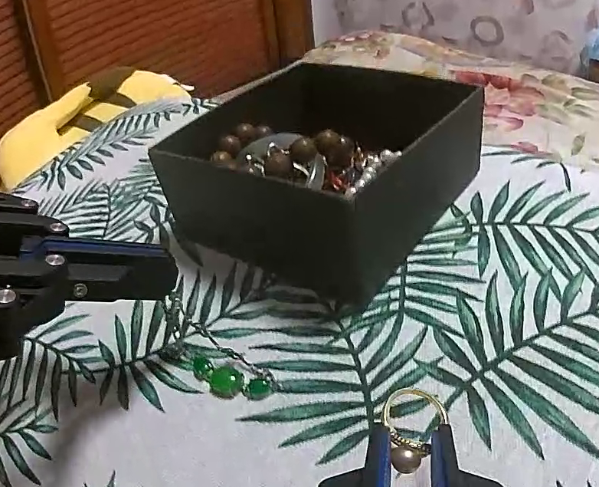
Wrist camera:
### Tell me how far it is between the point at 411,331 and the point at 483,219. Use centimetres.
Estimated: 8.3 cm.

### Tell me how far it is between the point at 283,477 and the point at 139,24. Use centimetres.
Estimated: 109.7 cm.

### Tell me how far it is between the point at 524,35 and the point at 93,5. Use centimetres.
Estimated: 168.5 cm.

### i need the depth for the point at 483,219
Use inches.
It's about 9.1 in away.

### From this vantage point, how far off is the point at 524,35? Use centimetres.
Around 174.8 cm.

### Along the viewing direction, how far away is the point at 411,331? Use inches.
That's 7.3 in.

